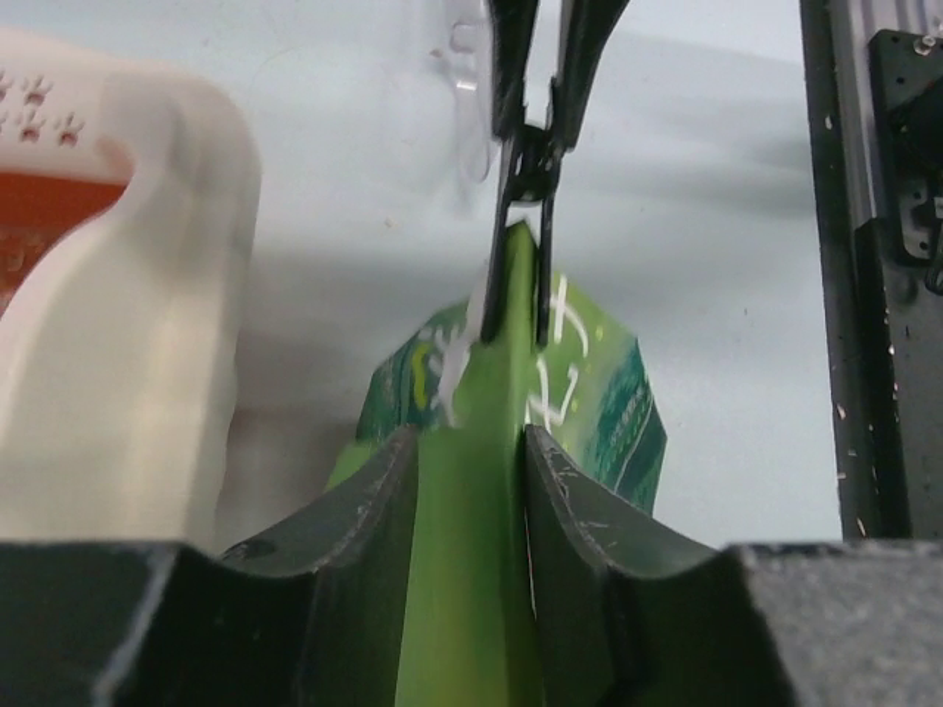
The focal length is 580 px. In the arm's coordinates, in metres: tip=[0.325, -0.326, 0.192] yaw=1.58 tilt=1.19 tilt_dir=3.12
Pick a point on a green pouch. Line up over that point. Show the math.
Green pouch: at (469, 394)
Where the gripper would land: (467, 432)
Offset right in the image ≈ 0.001 m
Offset up in the image ≈ 0.012 m
Image right, in the arm's axes = (cos(yaw), sin(yaw)) = (cos(1.58), sin(1.58)) = (-0.009, 1.000)
Image up, in the arm's axes = (-sin(yaw), cos(yaw)) = (-1.000, -0.009)
Move = offset right · image right + offset up · image up = 0.001 · (-0.009, 1.000) + 0.012 · (-1.000, -0.009) = (-0.012, 0.001) m
Goal = tip + move = (0.325, -0.326) + (-0.012, 0.001) = (0.313, -0.325) m
Distance to move = √((-0.012)² + 0.001²) = 0.012 m
Lined up to begin with (within 0.02 m)? 0.012 < 0.02, so yes
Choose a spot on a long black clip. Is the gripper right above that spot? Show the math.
Long black clip: at (532, 148)
Where the gripper would land: (467, 432)
Offset right in the image ≈ 0.019 m
Offset up in the image ≈ 0.082 m
Image right, in the arm's axes = (cos(yaw), sin(yaw)) = (cos(1.58), sin(1.58)) = (-0.009, 1.000)
Image up, in the arm's axes = (-sin(yaw), cos(yaw)) = (-1.000, -0.009)
Move = offset right · image right + offset up · image up = 0.019 · (-0.009, 1.000) + 0.082 · (-1.000, -0.009) = (-0.082, 0.018) m
Goal = tip + move = (0.325, -0.326) + (-0.082, 0.018) = (0.243, -0.308) m
Distance to move = √((-0.082)² + 0.018²) = 0.084 m
Lined up (within 0.02 m)? 0.084 ≥ 0.02, so no
